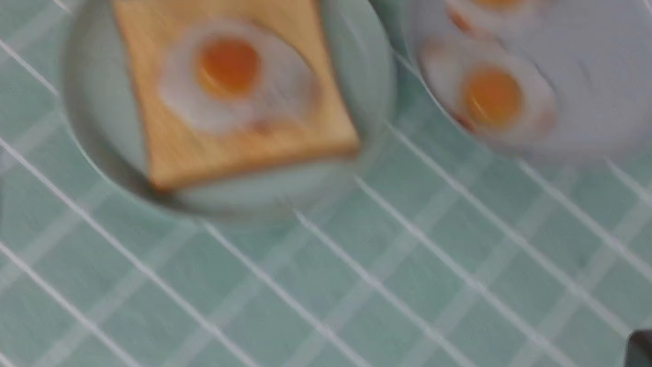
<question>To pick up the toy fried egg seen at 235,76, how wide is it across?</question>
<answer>Approx. 8.3 cm</answer>
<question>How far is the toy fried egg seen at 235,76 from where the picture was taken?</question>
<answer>Approx. 46.1 cm</answer>
